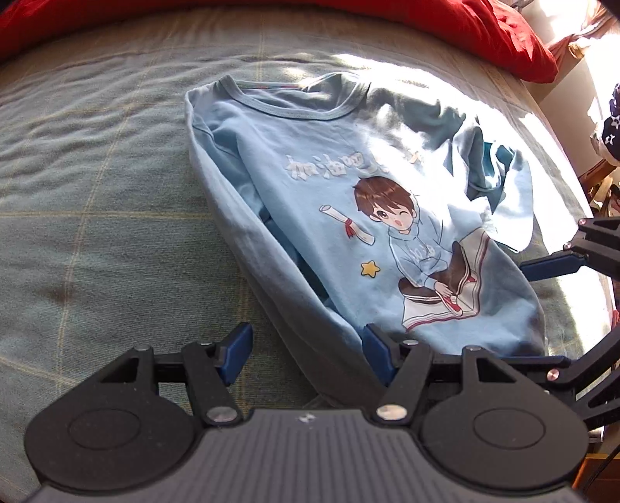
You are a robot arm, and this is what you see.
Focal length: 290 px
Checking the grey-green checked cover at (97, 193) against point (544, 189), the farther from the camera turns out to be point (544, 189).
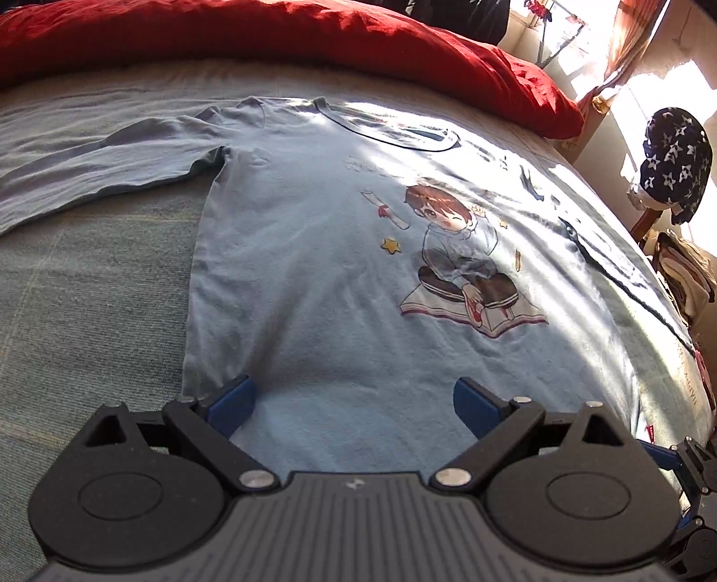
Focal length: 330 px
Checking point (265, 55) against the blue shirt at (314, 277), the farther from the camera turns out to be point (265, 55).
